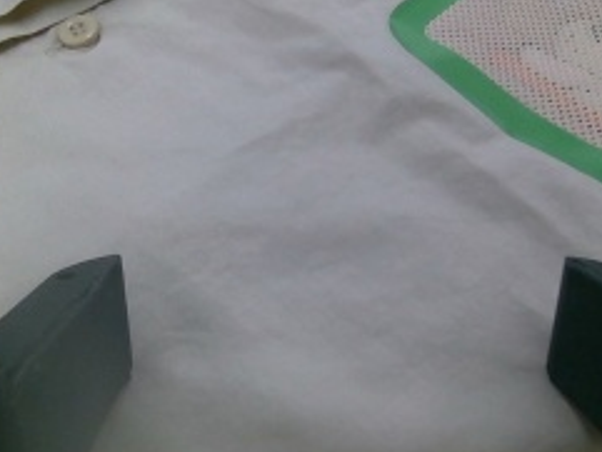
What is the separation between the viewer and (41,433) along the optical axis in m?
0.059

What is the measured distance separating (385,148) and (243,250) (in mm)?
40

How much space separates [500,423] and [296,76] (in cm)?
8.9

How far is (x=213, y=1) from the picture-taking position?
0.488ft

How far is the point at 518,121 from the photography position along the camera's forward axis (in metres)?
0.129

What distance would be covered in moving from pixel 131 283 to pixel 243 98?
5.2 cm

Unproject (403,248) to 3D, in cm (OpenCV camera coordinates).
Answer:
(2.1, 0.5, 11.0)

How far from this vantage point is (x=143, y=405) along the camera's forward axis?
0.093 metres

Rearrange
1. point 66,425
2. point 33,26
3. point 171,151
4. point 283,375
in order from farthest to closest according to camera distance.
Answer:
point 33,26 → point 171,151 → point 283,375 → point 66,425

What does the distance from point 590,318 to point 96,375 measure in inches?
2.80

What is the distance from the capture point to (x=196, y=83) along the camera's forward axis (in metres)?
0.133

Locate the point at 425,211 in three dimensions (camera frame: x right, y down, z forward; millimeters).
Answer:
(26, -3, 115)

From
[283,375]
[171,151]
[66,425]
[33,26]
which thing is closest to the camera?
[66,425]

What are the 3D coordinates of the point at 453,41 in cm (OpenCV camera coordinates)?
(3.9, -4.7, 14.2)

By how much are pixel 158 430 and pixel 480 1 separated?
0.441 feet

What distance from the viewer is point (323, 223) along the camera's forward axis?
0.370 ft

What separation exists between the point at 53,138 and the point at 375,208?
7.5 cm

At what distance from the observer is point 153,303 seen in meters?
0.103

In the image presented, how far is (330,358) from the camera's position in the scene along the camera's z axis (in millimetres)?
98

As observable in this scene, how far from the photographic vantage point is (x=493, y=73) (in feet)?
0.449

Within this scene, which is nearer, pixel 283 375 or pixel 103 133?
pixel 283 375

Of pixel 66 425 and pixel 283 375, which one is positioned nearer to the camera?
pixel 66 425
